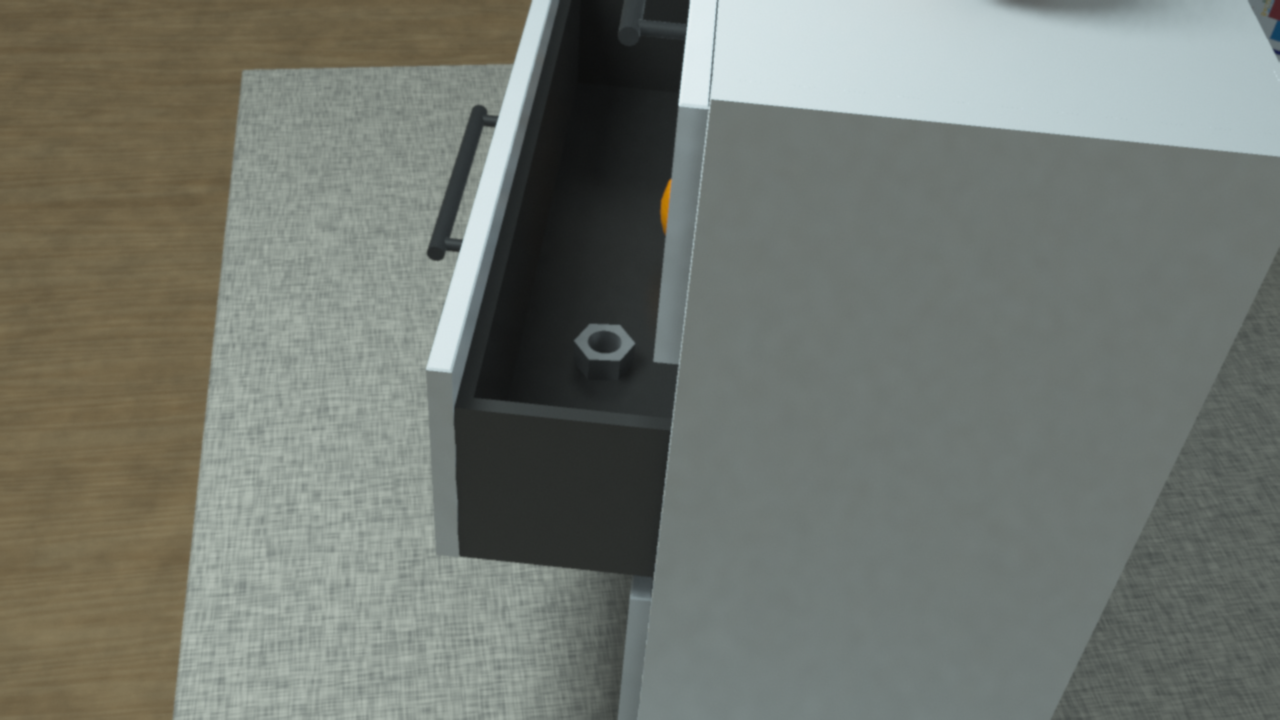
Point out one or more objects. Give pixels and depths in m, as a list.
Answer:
- nut (601, 361): 0.820 m

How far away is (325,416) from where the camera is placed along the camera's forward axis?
1032 millimetres

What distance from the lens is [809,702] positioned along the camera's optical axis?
0.750 metres

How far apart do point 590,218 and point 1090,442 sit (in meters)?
0.440

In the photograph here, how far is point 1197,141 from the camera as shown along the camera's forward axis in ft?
1.640

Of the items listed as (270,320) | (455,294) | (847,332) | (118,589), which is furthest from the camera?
(118,589)

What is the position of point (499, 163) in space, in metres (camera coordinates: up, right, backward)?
(0.109, -0.078, -0.758)

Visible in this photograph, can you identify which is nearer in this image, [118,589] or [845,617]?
[845,617]

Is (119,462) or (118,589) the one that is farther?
(119,462)

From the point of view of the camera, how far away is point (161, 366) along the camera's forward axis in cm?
224.3

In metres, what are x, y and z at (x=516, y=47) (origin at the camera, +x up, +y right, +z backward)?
(0.697, -0.275, -3.058)

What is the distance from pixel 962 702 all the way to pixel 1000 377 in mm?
239

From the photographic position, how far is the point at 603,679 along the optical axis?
87.8cm

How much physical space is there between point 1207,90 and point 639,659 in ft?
1.403

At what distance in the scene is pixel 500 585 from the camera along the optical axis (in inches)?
36.50

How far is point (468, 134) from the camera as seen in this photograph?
0.887 m

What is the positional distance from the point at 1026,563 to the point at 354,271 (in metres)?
0.680

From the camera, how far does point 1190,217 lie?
20.36 inches
